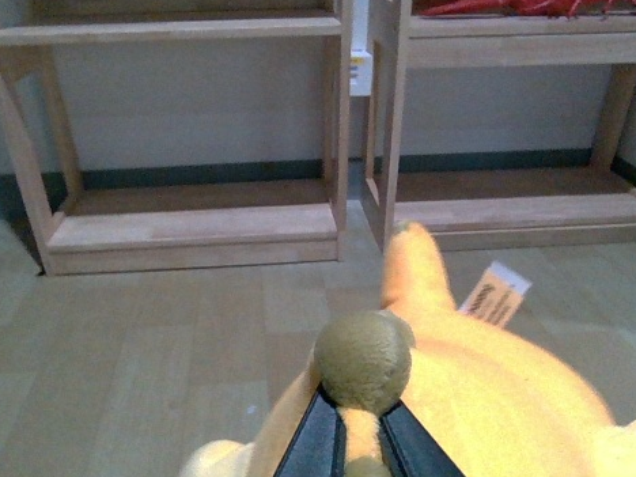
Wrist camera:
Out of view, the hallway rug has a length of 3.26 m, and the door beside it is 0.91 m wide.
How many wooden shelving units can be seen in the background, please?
Two
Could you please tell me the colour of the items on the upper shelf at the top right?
Red
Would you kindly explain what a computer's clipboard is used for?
It temporarily holds copied or cut data so that it can be pasted elsewhere.
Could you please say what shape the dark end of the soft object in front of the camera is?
Round, like a ball
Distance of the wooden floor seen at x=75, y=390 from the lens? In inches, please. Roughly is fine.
32 inches
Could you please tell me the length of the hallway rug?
3.26 m
